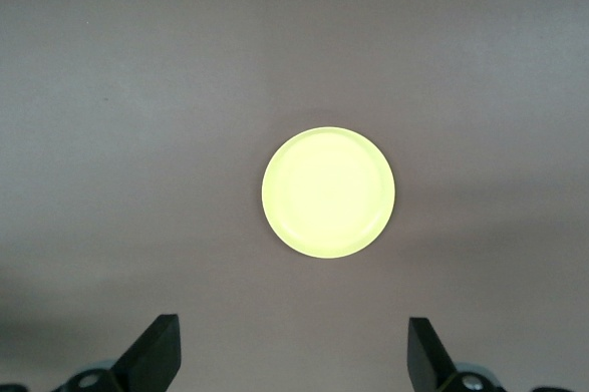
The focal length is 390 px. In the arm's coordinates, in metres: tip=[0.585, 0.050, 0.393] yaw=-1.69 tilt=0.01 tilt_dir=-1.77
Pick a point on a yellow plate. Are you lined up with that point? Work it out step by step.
Yellow plate: at (328, 190)
Where the gripper would land: (309, 196)
Error right in the picture ~ 0.026 m
Error up in the picture ~ 0.007 m
Picture right, in the arm's axes = (cos(yaw), sin(yaw)) = (cos(-1.69), sin(-1.69)) = (-0.119, -0.993)
Picture up, in the arm's axes = (-sin(yaw), cos(yaw)) = (0.993, -0.119)
Move = error right * picture right + error up * picture up = 0.026 * (-0.119, -0.993) + 0.007 * (0.993, -0.119) = (0.004, -0.027) m
Goal = tip + move = (0.585, 0.050) + (0.004, -0.027) = (0.589, 0.023) m
Distance to move = sqrt(0.004**2 + (-0.027)**2) = 0.027 m
Lined up (within 0.02 m)? 0.027 >= 0.02, so no
